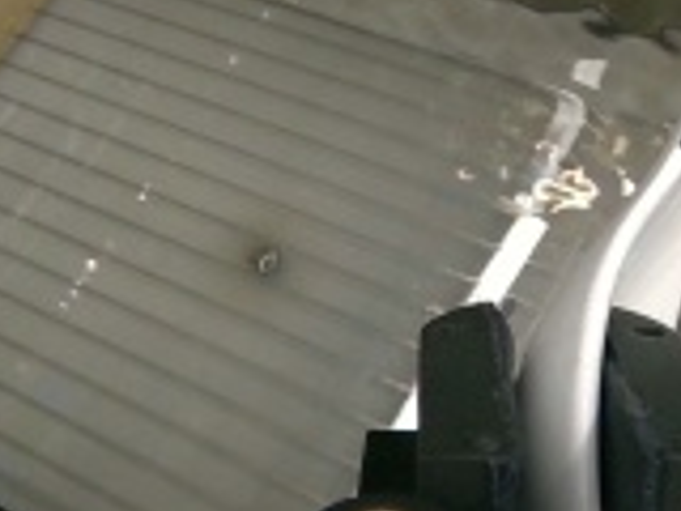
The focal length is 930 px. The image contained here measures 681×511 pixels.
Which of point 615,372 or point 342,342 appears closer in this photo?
point 615,372

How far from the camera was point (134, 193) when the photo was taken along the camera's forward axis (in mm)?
258

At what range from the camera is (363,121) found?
25.1cm

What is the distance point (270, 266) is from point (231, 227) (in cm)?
1.6

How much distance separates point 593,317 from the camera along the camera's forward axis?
0.315 feet

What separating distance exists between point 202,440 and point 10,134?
11.4 centimetres

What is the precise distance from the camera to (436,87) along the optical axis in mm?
251

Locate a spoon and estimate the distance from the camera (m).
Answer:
[644, 304], 0.108 m

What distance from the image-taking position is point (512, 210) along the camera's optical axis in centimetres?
22.8

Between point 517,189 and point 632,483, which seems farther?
point 517,189

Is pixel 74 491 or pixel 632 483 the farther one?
pixel 74 491

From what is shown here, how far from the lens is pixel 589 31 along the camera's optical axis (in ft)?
0.755

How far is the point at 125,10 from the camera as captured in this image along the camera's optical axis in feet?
0.955

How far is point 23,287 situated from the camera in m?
0.252

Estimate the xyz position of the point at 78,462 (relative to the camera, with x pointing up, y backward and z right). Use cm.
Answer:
(-4.9, -22.5, -6.1)

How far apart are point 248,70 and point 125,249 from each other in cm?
6.2

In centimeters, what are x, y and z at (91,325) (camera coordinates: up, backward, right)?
(-1.8, -24.2, -6.2)

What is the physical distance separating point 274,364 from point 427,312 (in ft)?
0.127
